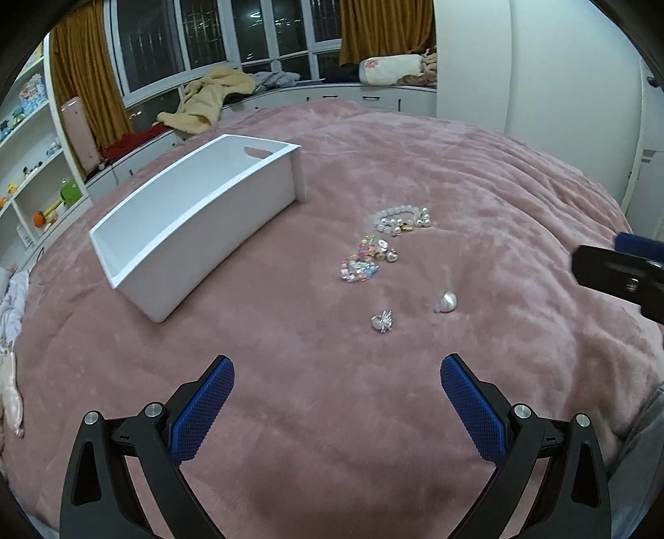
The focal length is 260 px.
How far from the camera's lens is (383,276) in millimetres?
277

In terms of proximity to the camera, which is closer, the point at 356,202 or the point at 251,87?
the point at 356,202

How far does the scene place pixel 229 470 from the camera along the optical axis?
0.533 feet

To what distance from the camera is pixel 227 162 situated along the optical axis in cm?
39.8

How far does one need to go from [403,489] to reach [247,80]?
251.3 cm

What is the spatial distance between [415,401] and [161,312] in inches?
11.37

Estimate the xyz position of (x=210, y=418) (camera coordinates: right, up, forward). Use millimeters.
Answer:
(-48, -51, 81)

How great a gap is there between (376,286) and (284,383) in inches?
5.40

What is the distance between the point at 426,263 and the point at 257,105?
2.160 m

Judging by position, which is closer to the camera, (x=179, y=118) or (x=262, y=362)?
(x=262, y=362)

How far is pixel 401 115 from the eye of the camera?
2.374 ft

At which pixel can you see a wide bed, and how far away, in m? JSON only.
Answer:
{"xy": [456, 174], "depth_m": 0.409}

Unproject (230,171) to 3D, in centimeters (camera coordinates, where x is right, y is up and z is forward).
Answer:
(-19.5, 21.5, 41.5)

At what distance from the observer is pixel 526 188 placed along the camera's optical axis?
0.367 metres

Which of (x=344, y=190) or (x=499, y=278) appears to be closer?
(x=499, y=278)

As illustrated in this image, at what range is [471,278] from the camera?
25.1 centimetres

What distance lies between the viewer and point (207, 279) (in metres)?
0.299

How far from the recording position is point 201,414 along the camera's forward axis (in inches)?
2.95
